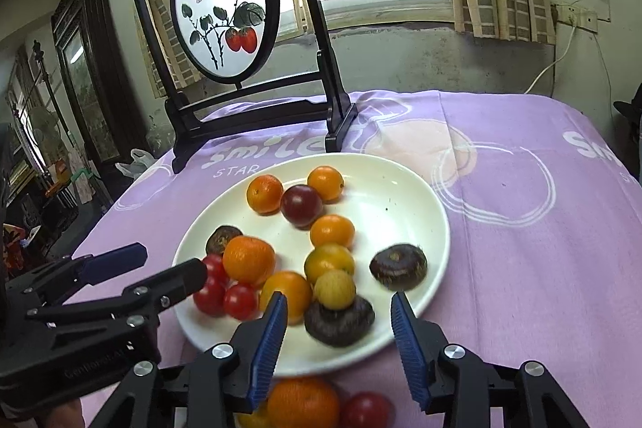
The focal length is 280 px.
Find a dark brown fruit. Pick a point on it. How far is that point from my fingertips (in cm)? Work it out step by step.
Where the fingertips would meet: pixel (342, 304), depth ≈ 12.9 cm
Dark brown fruit: pixel (397, 268), depth ≈ 19.4 cm
Forward = object depth - fingertip depth = 19.4 - 12.9 = 6.5 cm
Right of the fingertips ≈ 4.0 cm
Down from the fingertips ≈ -0.8 cm
Total distance = √(forward² + right² + down²) = √(6.5² + 4.0² + (-0.8)²) = 7.7 cm
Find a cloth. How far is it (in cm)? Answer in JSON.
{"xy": [565, 274], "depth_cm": 17.3}
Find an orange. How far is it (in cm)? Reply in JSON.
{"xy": [304, 406], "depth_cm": 13.2}
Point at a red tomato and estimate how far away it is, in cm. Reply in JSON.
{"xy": [367, 413], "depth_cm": 13.0}
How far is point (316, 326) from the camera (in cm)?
17.2
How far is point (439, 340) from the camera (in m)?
0.087
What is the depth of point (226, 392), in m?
0.063
